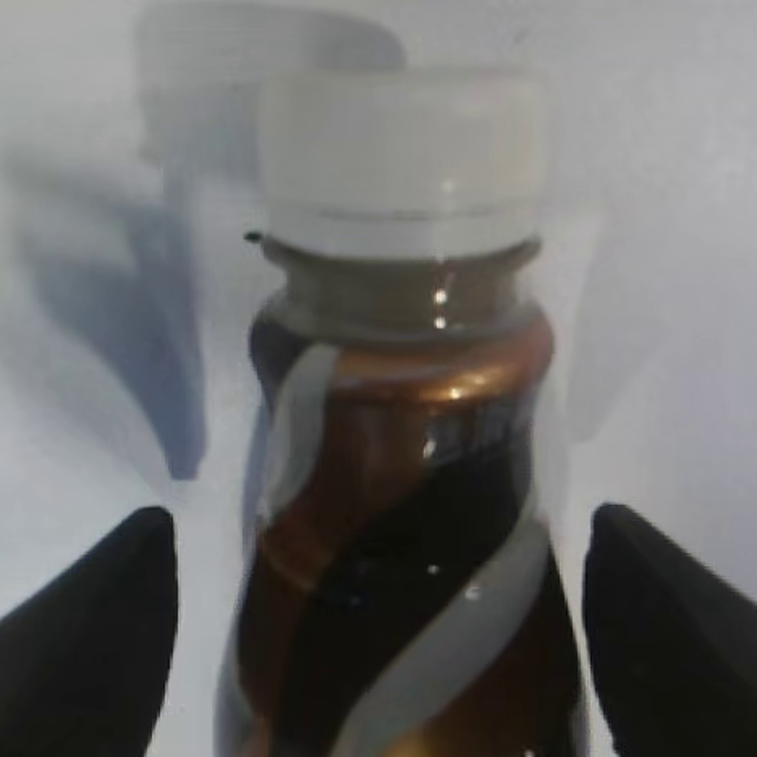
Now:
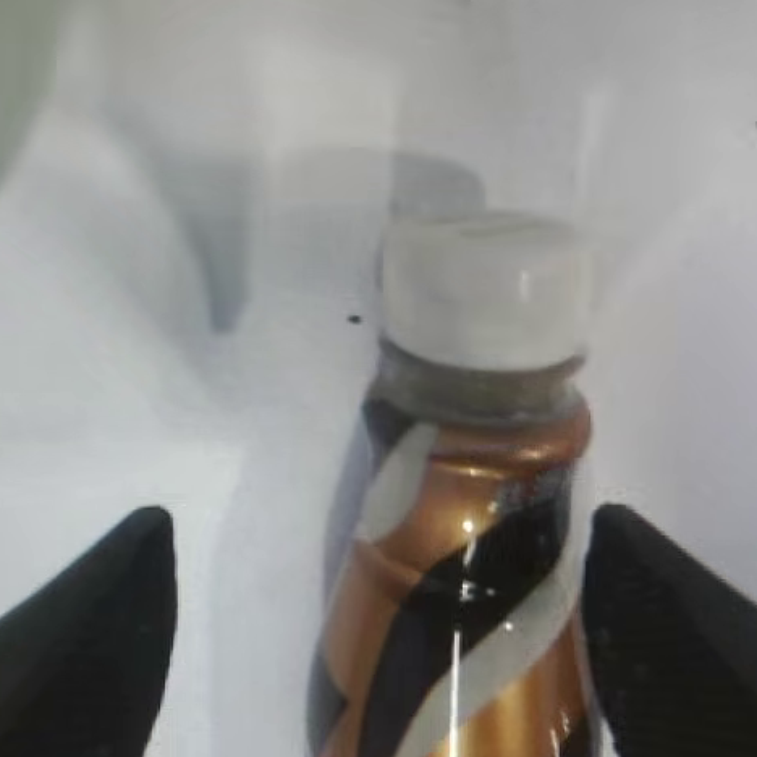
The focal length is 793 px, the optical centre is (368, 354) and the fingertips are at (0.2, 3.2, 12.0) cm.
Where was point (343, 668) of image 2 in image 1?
[251, 678]
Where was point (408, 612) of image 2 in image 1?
[322, 603]
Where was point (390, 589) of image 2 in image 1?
[298, 576]
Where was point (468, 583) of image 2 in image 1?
[400, 559]
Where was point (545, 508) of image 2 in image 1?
[494, 453]
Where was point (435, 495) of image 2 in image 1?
[345, 445]
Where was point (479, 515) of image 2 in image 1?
[407, 468]
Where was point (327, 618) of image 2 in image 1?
[234, 619]
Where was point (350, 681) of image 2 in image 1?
[258, 694]
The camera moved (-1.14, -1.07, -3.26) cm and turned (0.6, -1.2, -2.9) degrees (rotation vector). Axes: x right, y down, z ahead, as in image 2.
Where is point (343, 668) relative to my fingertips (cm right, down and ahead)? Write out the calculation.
In image 1: (251, 678)
Lens distortion: small
Corrected for the turn = (251, 678) rotated by (-0.6, 1.2, 2.9) degrees = (251, 681)
Disparity in x = 251 - 343 = -92 px
Pixels from centre = 251 - 368 = -117 px
Depth = (focal length * move right - pixels from centre * move ahead) / disparity = (793 * (-1.14) - (-117) * (-3.26)) / (-92) = (-904.02 - 381.42) / (-92) = -1285.44 / (-92) = 14.0 cm
Right of the camera = (x - centre x) * depth / focal length = (343 - 368) * 14.0 / 793 = -0.4 cm
Down from the camera = (y - centre y) * depth / focal length = (668 - 354) * 14.0 / 793 = 5.5 cm
From the fingertips = (right, down, depth) - fingertips = (-0.4, 5.5, 14.0) - (0.2, 3.2, 12.0) = (-0.6, 2.3, 2.0) cm
Between the fingers? no
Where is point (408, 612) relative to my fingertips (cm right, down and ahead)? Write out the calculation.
In image 1: (322, 603)
Lens distortion: small
Corrected for the turn = (322, 603) rotated by (-0.6, 1.2, 2.9) degrees = (326, 610)
Disparity in x = 326 - 408 = -82 px
Pixels from centre = 326 - 368 = -42 px
Depth = (focal length * move right - pixels from centre * move ahead) / disparity = (793 * (-1.14) - (-42) * (-3.26)) / (-82) = (-904.02 - 136.92) / (-82) = -1040.94 / (-82) = 12.7 cm
Right of the camera = (x - centre x) * depth / focal length = (408 - 368) * 12.7 / 793 = 0.6 cm
Down from the camera = (y - centre y) * depth / focal length = (612 - 354) * 12.7 / 793 = 4.1 cm
From the fingertips = (right, down, depth) - fingertips = (0.6, 4.1, 12.7) - (0.2, 3.2, 12.0) = (0.4, 0.9, 0.7) cm
Between the fingers? maybe
